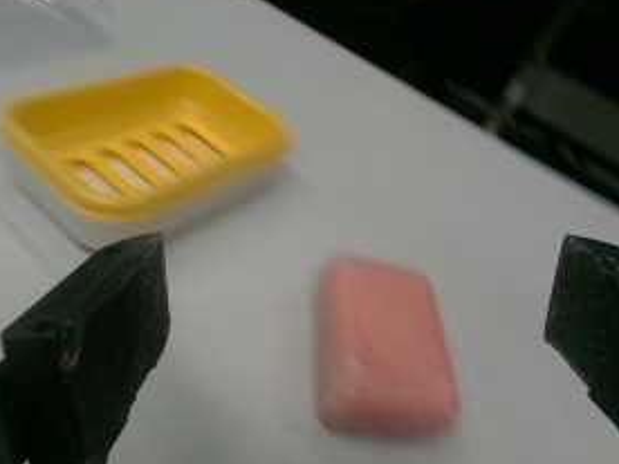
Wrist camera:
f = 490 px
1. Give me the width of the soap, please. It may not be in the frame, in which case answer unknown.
I'd estimate 2 in.
